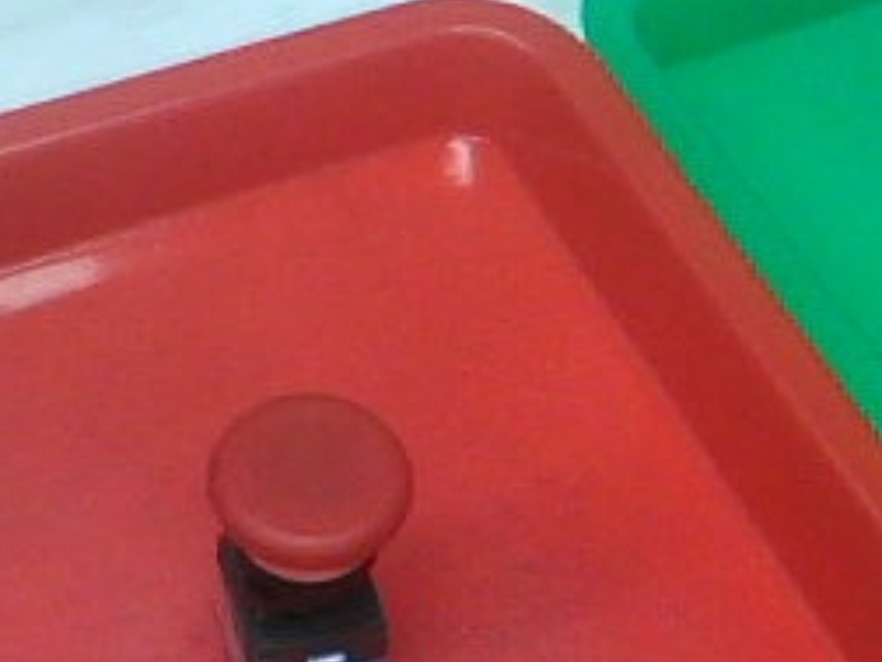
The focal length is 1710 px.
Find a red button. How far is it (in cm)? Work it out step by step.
Position in the image: (302, 474)
Edge pixels: (243, 416), (376, 550)
Span in the image = √((376 - 243)² + (550 - 416)²) = 189 px
True span ≈ 3.7 cm
Distance = focal length · true span / span in the image = 1710 · 3.7 / 189 = 33.5 cm
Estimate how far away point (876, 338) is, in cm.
44.2
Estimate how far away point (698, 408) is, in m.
0.415
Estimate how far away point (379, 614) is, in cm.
34.4
